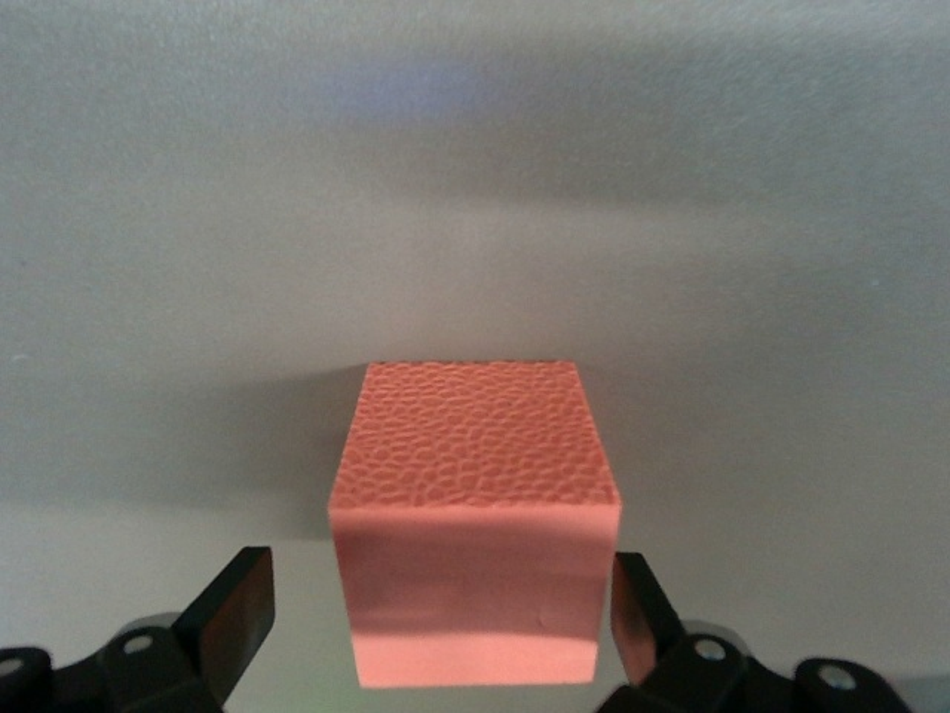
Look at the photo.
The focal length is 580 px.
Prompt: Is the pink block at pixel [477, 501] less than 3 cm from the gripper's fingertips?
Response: Nope

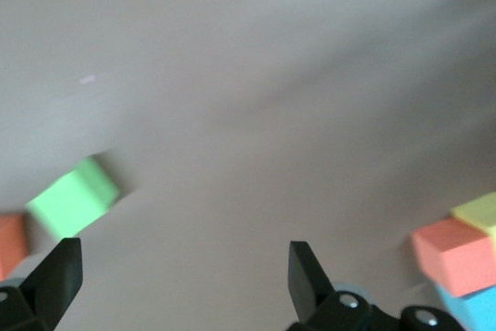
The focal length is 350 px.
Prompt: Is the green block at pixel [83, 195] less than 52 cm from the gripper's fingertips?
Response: Yep

